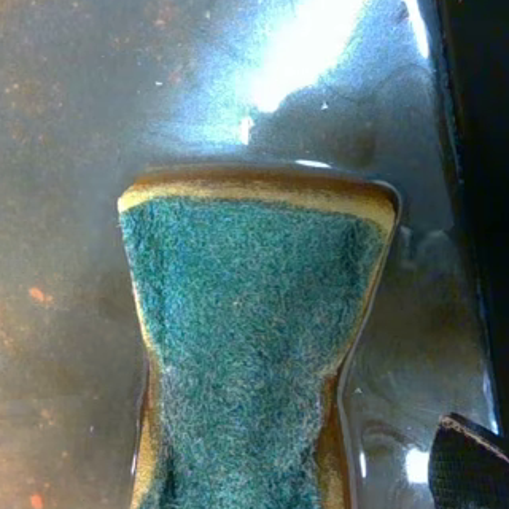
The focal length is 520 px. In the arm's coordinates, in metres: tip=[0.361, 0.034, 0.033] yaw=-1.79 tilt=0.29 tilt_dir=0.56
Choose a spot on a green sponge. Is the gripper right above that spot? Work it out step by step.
Green sponge: at (248, 317)
Going straight down, the gripper lands at: (191, 406)
Offset right in the image ~ 0.011 m
Offset up in the image ~ 0.020 m
Image right, in the arm's axes = (cos(yaw), sin(yaw)) = (cos(-1.79), sin(-1.79)) = (-0.217, -0.976)
Image up, in the arm's axes = (-sin(yaw), cos(yaw)) = (0.976, -0.217)
Move = offset right * image right + offset up * image up = 0.011 * (-0.217, -0.976) + 0.020 * (0.976, -0.217) = (0.017, -0.015) m
Goal = tip + move = (0.361, 0.034) + (0.017, -0.015) = (0.378, 0.019) m
Length of the move = sqrt(0.017**2 + (-0.015)**2) = 0.023 m
Lined up (within 0.02 m)? 0.023 >= 0.02, so no
